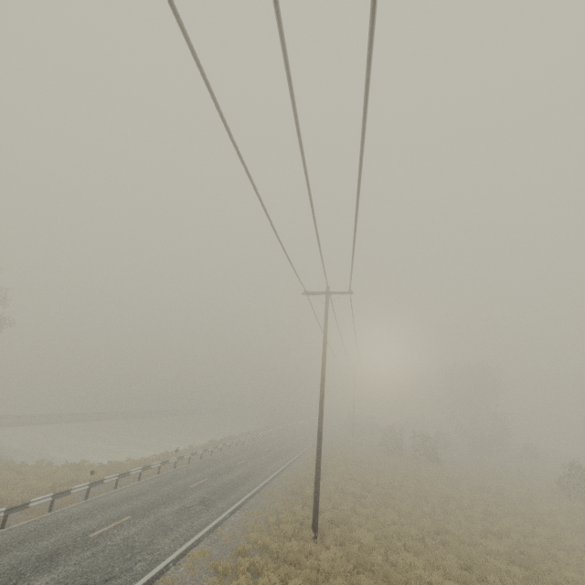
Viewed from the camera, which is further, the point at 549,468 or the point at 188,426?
the point at 188,426

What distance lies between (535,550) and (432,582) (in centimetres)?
710

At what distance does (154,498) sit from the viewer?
16062mm

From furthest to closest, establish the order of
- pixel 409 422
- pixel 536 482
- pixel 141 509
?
pixel 409 422, pixel 536 482, pixel 141 509

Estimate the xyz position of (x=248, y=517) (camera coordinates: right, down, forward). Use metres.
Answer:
(-2.31, 11.75, 15.26)

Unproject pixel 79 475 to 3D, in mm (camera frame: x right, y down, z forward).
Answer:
(-14138, 12140, 19375)

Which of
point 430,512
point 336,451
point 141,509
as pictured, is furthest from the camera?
point 336,451

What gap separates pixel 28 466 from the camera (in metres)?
20.0

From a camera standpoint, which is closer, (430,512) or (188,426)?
(430,512)

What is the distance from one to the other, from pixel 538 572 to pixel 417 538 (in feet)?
15.2

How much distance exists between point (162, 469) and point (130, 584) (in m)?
15.1

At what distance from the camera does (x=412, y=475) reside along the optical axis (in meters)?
26.5

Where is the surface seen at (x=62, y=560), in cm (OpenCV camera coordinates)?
(-782, 912, 995)

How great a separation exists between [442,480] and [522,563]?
15060 mm

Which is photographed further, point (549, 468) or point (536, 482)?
point (549, 468)

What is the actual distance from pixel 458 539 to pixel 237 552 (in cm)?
1037

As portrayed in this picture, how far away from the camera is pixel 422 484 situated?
23516mm
